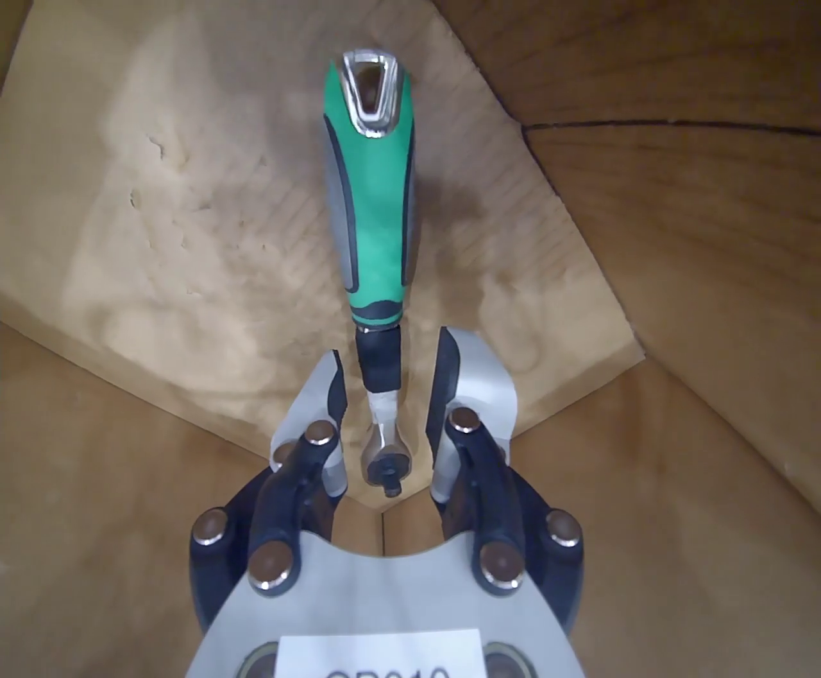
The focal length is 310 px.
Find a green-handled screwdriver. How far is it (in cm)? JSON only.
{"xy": [369, 106], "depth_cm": 8.2}
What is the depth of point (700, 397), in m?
0.143
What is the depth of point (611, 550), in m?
0.140
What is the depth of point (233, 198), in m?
0.113
